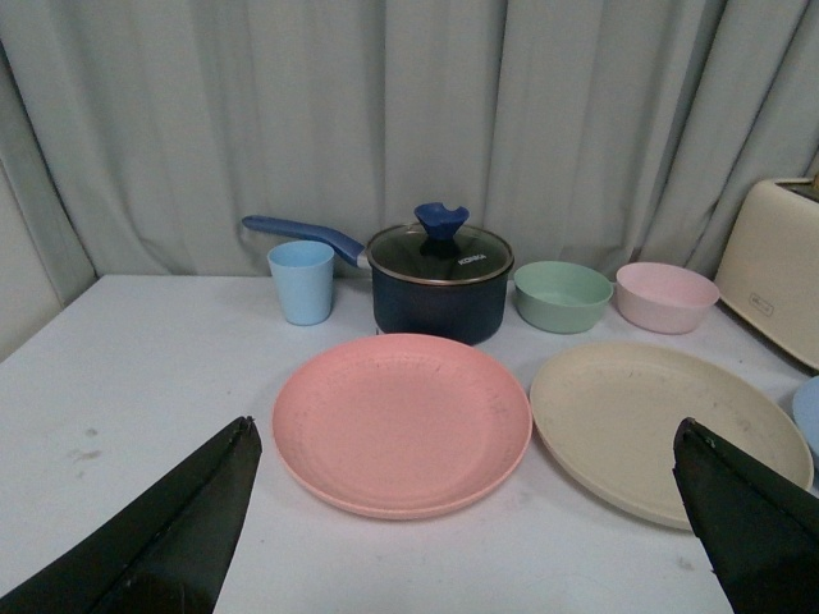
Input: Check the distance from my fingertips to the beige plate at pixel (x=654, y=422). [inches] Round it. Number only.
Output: 17
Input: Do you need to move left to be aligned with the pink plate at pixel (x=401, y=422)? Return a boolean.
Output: true
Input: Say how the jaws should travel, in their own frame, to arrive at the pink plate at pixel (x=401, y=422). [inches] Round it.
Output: left 1, then down 10, then forward 11
